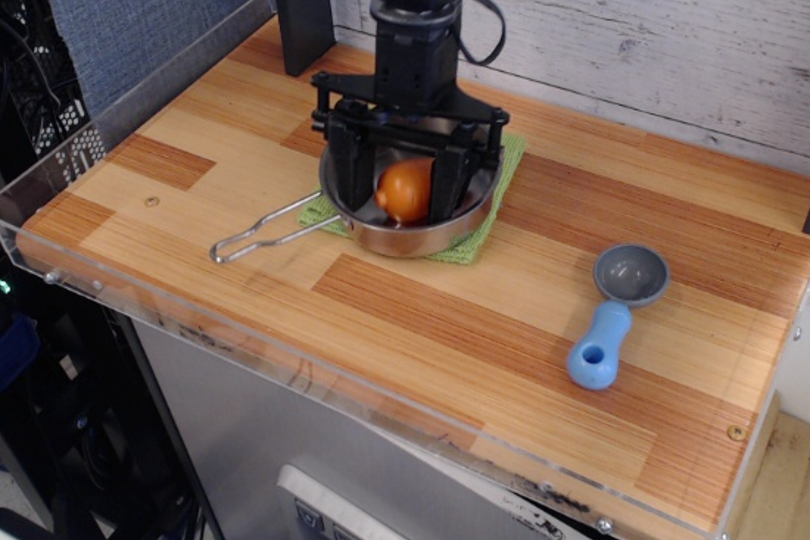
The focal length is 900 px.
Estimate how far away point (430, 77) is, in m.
0.41
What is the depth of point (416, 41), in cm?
40.6
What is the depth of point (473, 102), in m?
0.43
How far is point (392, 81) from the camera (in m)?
0.42
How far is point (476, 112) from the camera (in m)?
0.42
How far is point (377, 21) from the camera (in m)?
0.40
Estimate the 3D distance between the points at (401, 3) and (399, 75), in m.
0.03
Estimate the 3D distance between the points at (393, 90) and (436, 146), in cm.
3.6
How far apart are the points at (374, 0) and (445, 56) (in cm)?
4.3
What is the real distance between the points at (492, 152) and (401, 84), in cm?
5.4
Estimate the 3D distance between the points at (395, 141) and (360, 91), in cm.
3.0
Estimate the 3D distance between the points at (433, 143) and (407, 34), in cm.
5.8
